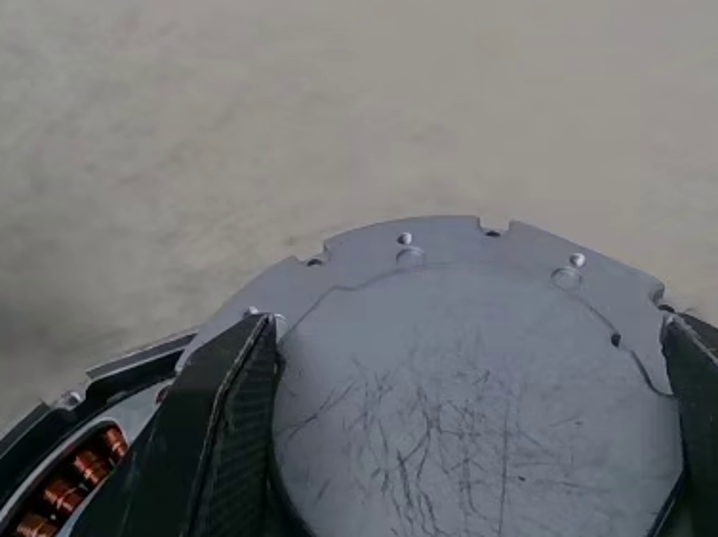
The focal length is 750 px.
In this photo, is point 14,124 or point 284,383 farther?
point 14,124

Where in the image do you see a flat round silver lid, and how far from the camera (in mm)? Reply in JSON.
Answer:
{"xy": [473, 421], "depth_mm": 94}

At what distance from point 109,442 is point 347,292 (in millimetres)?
44

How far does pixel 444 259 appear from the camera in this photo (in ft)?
0.385

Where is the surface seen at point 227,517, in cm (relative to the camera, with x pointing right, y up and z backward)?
(-1.3, -2.5, -7.8)

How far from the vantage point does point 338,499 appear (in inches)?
3.52

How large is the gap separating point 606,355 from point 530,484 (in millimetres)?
22

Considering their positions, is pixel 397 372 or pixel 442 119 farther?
pixel 442 119

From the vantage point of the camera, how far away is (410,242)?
121 mm

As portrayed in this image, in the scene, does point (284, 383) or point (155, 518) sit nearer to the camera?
point (155, 518)

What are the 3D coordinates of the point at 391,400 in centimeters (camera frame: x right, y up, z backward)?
(0.4, -1.7, -9.8)

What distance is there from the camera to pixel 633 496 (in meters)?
0.086

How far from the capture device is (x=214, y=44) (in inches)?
8.81

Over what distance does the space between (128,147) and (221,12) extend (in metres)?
0.062

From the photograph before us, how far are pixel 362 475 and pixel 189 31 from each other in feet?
0.583

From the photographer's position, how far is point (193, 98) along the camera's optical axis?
20.9cm

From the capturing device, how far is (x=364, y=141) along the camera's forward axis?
0.621ft

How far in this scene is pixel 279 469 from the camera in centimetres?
9.4
